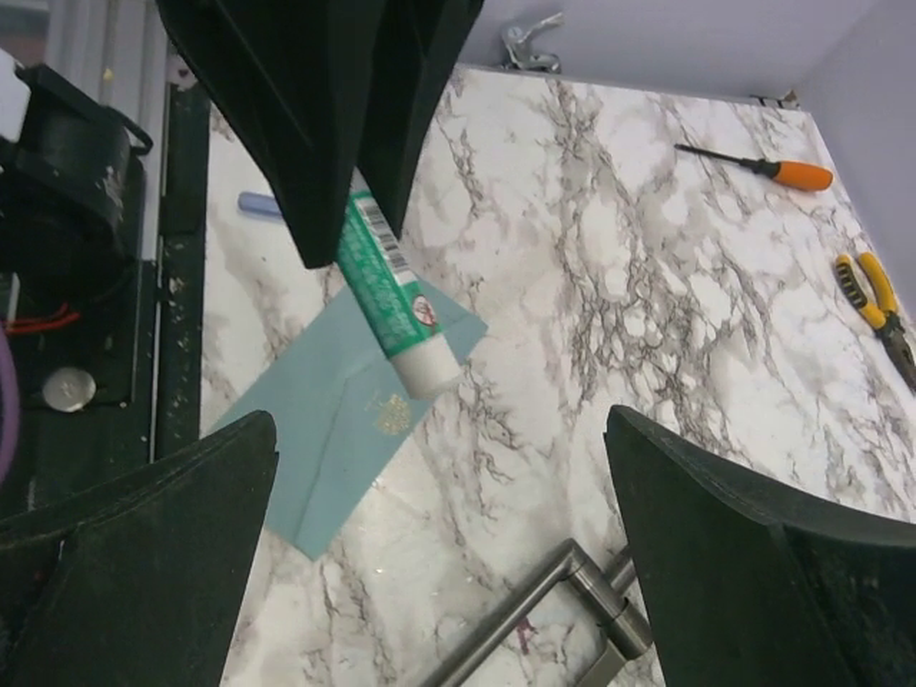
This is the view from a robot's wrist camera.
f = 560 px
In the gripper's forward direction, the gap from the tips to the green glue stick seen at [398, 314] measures 1.1 inches.
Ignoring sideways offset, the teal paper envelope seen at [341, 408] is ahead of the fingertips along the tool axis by 5.9 inches.
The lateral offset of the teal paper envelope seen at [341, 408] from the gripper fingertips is 3.2 inches to the left.
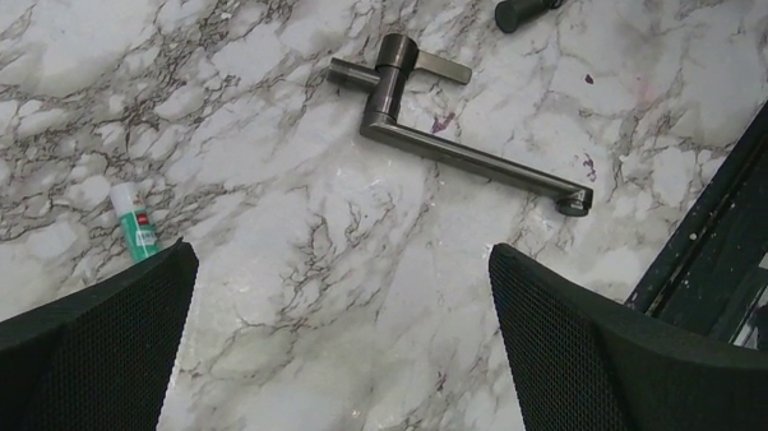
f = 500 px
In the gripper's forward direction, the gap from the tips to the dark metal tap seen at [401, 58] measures 9.9 inches.
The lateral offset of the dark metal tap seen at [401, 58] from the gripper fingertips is 1.4 inches to the right.
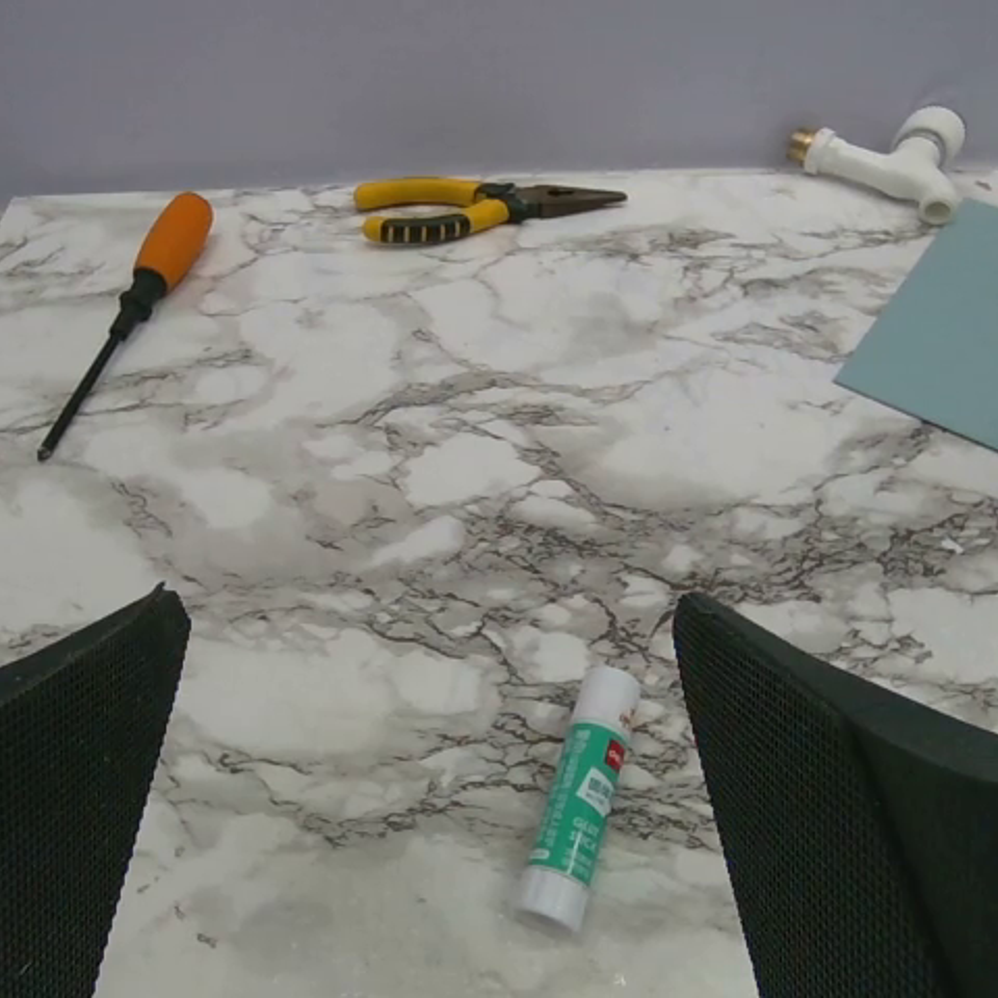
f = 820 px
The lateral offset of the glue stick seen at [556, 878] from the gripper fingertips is 1.3 inches to the right.
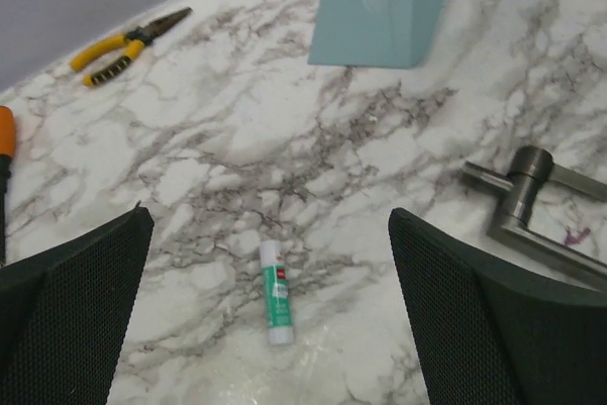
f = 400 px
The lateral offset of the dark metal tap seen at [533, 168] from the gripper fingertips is 8.2 inches to the right.
